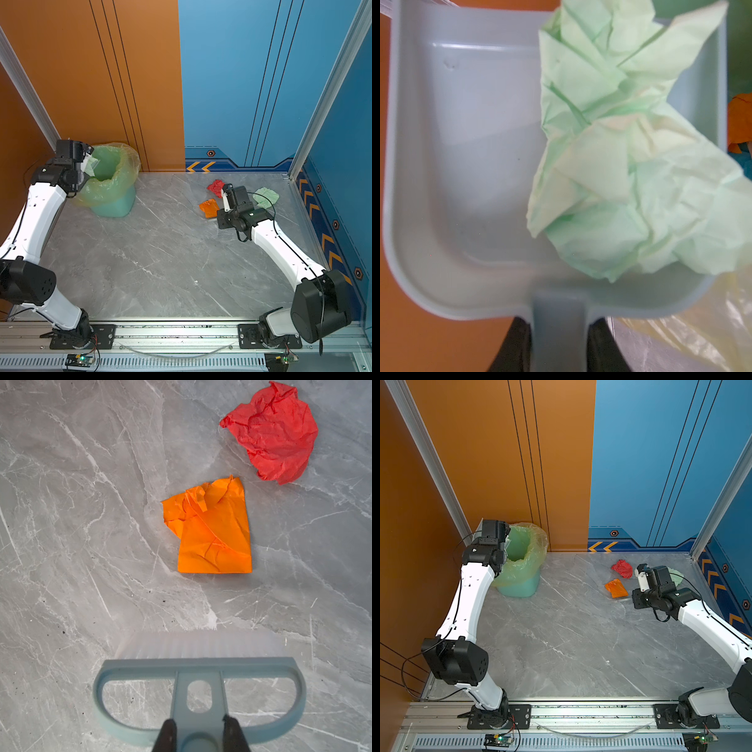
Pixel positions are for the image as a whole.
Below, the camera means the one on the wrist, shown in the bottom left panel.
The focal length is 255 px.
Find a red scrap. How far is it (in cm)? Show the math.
Location: (273, 431)
Endpoints: (252, 398), (305, 468)
Apparent size = √((305 − 252)² + (468 − 398)²) = 88 px
Real size ≈ 9.7 cm
Distance from the camera = focal length × real size ÷ apparent size = 255 × 9.7 ÷ 88 = 28.1 cm
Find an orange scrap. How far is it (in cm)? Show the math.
Location: (213, 532)
Endpoints: (201, 485), (213, 573)
Apparent size = √((213 − 201)² + (573 − 485)²) = 89 px
Real size ≈ 8.8 cm
Distance from the camera = focal length × real size ÷ apparent size = 255 × 8.8 ÷ 89 = 25.2 cm
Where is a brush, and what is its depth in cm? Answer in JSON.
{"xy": [200, 673], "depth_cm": 11.3}
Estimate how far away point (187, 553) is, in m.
0.27
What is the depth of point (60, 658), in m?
0.27
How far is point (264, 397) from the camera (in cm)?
29.4
